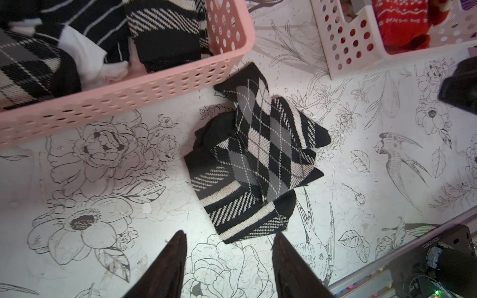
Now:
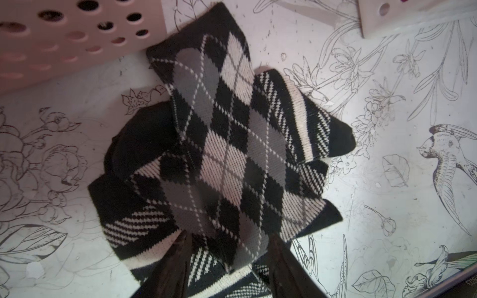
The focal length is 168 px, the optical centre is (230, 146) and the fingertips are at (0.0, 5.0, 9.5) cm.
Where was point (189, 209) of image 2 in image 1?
[241, 168]
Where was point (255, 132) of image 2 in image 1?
[274, 129]
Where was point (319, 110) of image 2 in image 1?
[308, 119]
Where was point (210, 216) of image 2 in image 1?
[253, 170]
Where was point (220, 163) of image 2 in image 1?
[256, 144]
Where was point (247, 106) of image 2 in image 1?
[268, 116]
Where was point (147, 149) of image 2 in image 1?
[222, 134]
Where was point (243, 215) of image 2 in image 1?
[270, 171]
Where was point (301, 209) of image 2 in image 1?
[301, 170]
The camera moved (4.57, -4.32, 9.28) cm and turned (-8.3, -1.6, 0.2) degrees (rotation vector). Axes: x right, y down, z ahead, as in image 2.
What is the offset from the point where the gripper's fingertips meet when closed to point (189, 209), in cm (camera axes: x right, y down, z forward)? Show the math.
Same point in image 1: (241, 168)
Lens distortion: small
Without the rotation = (241, 168) rotated by (8.3, 1.6, -0.2) degrees = (246, 144)
Disparity in y = 144 - 209 = -65 px
Pixels from centre = 144 - 146 = -2 px
Depth = (focal length * move down - pixels from centre * move ahead) / disparity = (168 * (-4.32) - (-2) * 9.28) / (-65) = (-725.76 - (-18.56)) / (-65) = -707.2 / (-65) = 10.9 cm
Right of the camera: about -2.7 cm
Down from the camera: about 3.9 cm
From the fingertips = (right, down, depth) - fingertips = (-2.7, 3.9, 10.9) - (0.0, 5.0, 9.5) = (-2.7, -1.1, 1.4) cm
Between the fingers? no
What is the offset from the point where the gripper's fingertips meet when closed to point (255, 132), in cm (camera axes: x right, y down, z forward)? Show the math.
Same point in image 1: (274, 129)
Lens distortion: small
Without the rotation = (274, 129) rotated by (8.3, 1.6, -0.2) degrees = (280, 103)
Disparity in y = 103 - 132 = -29 px
Pixels from centre = 103 - 146 = -43 px
Depth = (focal length * move down - pixels from centre * move ahead) / disparity = (168 * (-4.32) - (-43) * 9.28) / (-29) = (-725.76 - (-399.04)) / (-29) = -326.72 / (-29) = 11.3 cm
Right of the camera = (x - centre x) * depth / focal length = (255 - 230) * 11.3 / 168 = 1.7 cm
Down from the camera = (y - centre y) * depth / focal length = (132 - 146) * 11.3 / 168 = -0.9 cm
From the fingertips = (right, down, depth) - fingertips = (1.7, -0.9, 11.3) - (0.0, 5.0, 9.5) = (1.7, -5.9, 1.8) cm
Between the fingers? no
